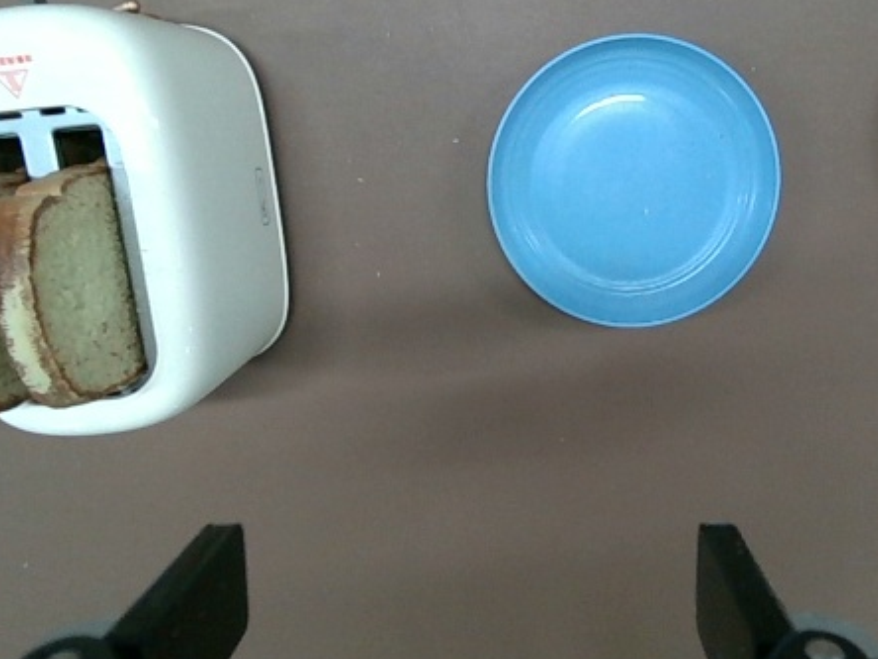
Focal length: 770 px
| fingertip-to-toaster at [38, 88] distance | 33.8 centimetres |
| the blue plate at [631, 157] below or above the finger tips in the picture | above |
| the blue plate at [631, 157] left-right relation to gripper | right |
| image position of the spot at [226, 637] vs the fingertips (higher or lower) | lower |
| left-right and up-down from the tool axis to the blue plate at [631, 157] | right by 8.5 centimetres, up by 9.4 centimetres |
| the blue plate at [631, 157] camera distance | 53.2 centimetres |
